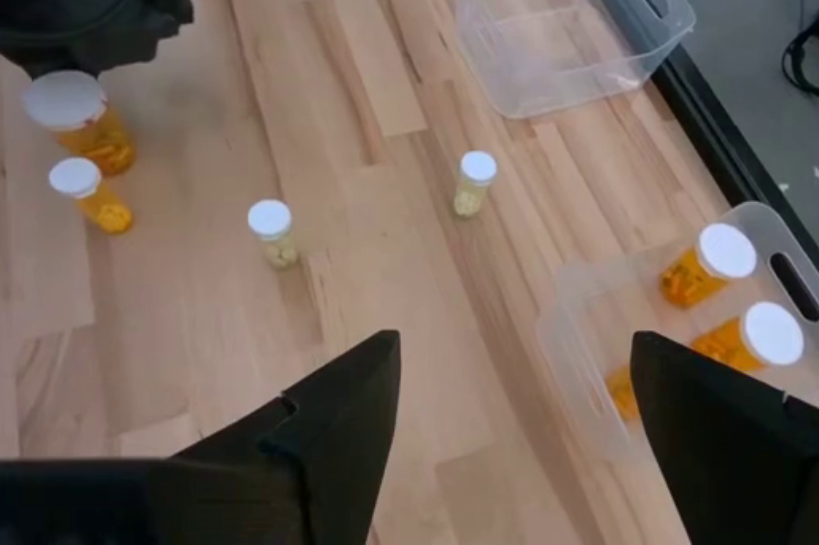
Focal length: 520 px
Horizontally in the image, the white cap located at <772, 331> is, relative to the bottle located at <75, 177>, to the right.
Vertical direction in the photo, the white cap located at <772, 331> to the bottle: up.
